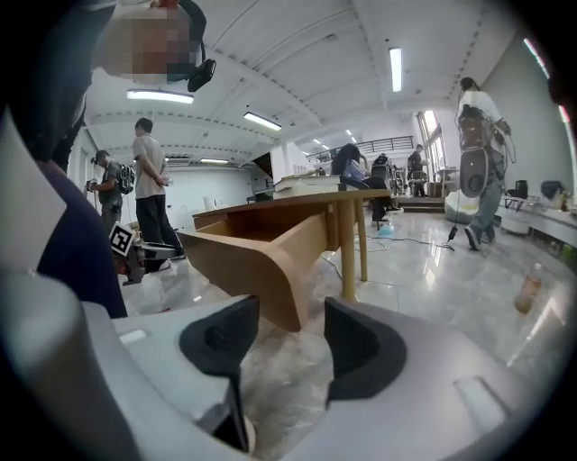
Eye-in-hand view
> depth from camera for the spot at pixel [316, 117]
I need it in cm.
327.7 centimeters.
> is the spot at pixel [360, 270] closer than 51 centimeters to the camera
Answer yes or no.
No.
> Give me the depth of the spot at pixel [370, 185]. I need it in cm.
151.3 centimeters.
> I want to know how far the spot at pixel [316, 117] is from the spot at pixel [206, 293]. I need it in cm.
467.2 centimeters.
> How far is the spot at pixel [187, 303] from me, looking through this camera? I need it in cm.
61.1 centimeters.
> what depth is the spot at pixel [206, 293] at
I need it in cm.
70.6 centimeters.
